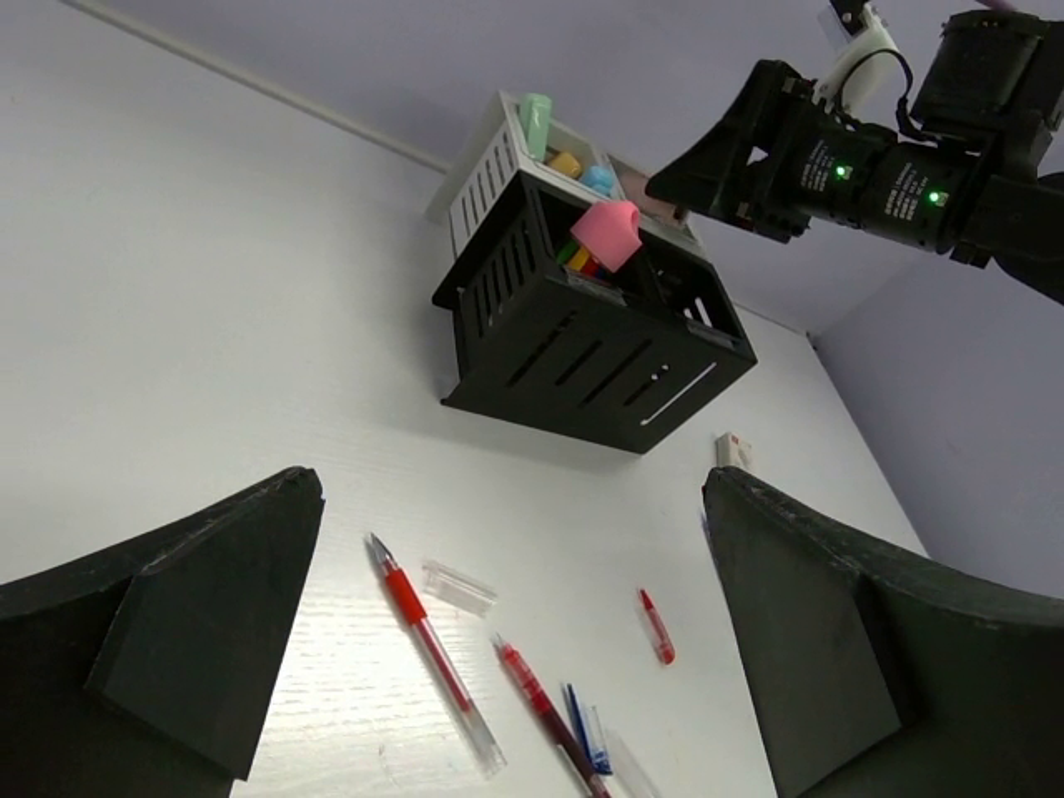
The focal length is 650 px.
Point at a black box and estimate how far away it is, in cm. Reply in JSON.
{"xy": [567, 353], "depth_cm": 42.0}
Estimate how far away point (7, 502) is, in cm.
26.8
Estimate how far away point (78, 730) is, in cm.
7.3
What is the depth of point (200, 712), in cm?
9.9
